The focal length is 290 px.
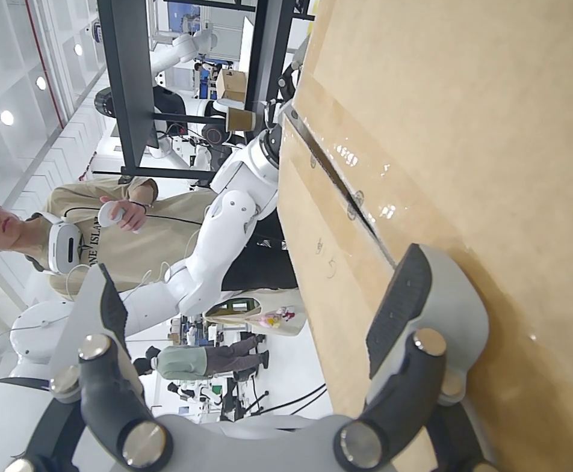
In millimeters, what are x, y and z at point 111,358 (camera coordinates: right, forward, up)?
(-44, 70, -31)

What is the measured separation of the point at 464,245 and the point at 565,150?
0.039 metres

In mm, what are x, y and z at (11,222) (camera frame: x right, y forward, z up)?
(-793, 767, 35)

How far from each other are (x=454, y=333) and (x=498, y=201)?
40 millimetres

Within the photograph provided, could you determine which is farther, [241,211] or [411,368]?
[241,211]

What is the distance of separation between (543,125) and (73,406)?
0.457 ft

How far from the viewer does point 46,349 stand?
1.397 ft

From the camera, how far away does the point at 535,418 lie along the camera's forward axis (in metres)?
0.072

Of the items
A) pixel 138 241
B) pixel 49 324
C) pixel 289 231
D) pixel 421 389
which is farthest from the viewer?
pixel 138 241

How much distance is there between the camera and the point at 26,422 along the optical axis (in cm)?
32.9

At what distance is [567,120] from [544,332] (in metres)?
0.052

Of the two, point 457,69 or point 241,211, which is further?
point 241,211

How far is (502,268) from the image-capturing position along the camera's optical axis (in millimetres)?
84

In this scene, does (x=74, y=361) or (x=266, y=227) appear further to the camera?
(x=266, y=227)

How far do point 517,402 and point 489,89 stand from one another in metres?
0.090

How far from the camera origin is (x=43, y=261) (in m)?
0.814

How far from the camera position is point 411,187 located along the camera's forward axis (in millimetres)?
123

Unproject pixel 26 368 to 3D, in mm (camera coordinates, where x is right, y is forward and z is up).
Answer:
(-392, 405, -203)

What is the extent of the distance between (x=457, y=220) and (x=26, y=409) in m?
0.512

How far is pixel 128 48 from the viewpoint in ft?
1.899

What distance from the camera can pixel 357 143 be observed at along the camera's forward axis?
16.6cm

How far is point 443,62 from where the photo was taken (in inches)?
4.15

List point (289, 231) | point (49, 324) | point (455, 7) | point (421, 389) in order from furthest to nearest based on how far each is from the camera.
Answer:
1. point (49, 324)
2. point (289, 231)
3. point (455, 7)
4. point (421, 389)
